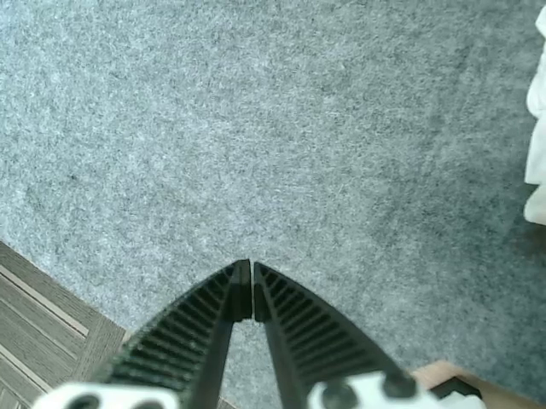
[INFO] the surface at (213,284) z distance from camera: 0.119 meters
[INFO] nearer item, the surface at (306,303) vs the surface at (101,72): the surface at (306,303)
[INFO] the surface at (338,347) camera distance: 0.090 meters
[INFO] closest to lens, the surface at (168,67) or the surface at (530,364): the surface at (530,364)
[INFO] the surface at (162,109) camera depth: 0.264 meters
[INFO] measured distance the surface at (101,72) to the surface at (213,284): 0.230 meters
